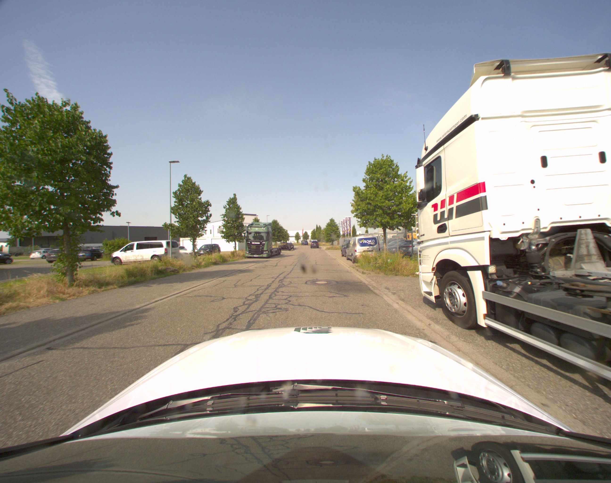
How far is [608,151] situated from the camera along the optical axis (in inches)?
123

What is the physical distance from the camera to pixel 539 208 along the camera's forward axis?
10.3ft

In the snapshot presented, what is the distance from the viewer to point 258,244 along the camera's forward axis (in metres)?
23.5

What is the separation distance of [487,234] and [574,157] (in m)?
1.62

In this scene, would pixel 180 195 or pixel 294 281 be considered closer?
pixel 294 281

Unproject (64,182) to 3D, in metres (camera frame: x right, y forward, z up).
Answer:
(-7.95, 7.43, 1.84)

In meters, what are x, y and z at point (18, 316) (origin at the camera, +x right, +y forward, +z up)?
(-6.48, 5.09, -1.68)

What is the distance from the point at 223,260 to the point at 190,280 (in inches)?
371

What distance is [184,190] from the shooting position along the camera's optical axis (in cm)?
1458

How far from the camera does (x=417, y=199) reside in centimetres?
473

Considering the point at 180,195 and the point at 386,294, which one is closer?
the point at 386,294

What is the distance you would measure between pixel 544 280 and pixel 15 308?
34.8 ft

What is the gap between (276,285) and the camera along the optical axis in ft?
26.4

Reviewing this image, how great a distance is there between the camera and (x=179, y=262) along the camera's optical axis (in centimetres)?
1364

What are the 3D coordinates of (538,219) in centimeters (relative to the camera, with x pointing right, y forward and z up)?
(311, 311, 28)

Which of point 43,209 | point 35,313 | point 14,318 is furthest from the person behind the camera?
point 43,209

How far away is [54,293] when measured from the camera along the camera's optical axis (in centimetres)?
684

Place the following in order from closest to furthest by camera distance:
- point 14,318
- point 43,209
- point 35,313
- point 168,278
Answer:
point 14,318, point 35,313, point 43,209, point 168,278

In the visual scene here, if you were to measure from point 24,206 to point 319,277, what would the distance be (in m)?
9.52

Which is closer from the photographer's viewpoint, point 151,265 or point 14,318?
point 14,318

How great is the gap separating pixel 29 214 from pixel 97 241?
92815mm

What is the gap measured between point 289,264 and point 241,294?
9379mm

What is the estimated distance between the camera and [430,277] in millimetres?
4581
